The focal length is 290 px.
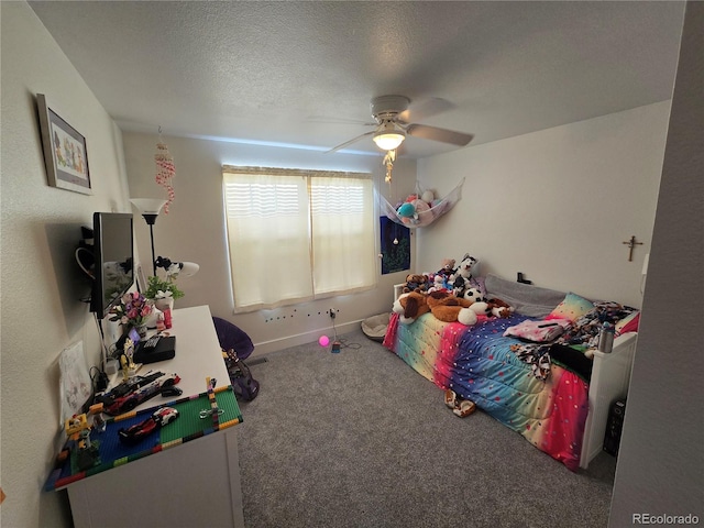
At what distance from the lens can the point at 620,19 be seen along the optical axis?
110 centimetres

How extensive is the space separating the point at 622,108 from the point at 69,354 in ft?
11.3

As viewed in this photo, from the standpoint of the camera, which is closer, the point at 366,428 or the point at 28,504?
the point at 28,504

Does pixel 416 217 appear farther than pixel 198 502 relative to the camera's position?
Yes

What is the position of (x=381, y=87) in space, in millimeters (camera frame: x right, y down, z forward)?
(163, -989, 1647)

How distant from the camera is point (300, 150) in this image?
3.19 metres

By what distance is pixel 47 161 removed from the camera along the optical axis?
102cm

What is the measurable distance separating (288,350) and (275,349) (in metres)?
0.15

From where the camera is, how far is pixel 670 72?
1.51 metres

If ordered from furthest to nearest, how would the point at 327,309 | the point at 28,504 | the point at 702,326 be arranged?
1. the point at 327,309
2. the point at 28,504
3. the point at 702,326

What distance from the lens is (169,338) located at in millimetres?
1744

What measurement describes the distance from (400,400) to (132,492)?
1878 mm

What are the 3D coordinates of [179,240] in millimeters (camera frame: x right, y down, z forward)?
(-1634, -224, 2793)

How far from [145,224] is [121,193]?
38 cm

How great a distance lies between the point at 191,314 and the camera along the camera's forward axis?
90.3 inches

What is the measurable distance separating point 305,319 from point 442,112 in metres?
2.55

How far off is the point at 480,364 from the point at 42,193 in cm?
262

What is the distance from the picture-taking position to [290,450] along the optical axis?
1.96 meters

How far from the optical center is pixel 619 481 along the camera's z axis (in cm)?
59

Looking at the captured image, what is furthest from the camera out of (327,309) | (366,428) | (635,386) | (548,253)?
(327,309)

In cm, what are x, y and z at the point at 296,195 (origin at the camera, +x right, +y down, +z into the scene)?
(-61, -75, 322)

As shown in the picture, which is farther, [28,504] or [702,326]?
[28,504]

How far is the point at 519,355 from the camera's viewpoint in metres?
2.04
